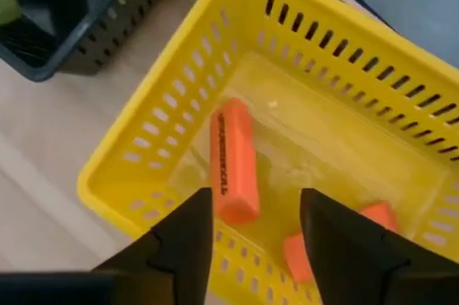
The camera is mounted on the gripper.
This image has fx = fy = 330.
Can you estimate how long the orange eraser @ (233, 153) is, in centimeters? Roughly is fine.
6 centimeters
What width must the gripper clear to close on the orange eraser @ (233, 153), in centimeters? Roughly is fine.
2 centimeters
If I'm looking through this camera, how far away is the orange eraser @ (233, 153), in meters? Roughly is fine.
0.15 meters
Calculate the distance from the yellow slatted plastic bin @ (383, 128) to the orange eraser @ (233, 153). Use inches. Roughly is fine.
3 inches
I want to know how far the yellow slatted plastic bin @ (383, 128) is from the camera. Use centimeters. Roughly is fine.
17 centimeters
